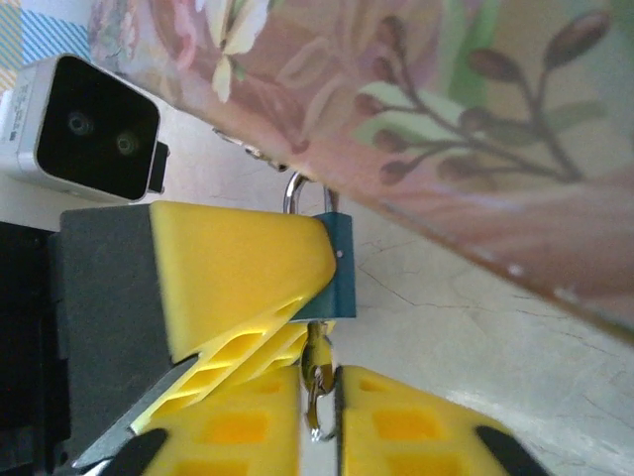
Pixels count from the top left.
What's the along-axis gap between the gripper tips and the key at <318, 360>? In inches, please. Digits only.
0.3
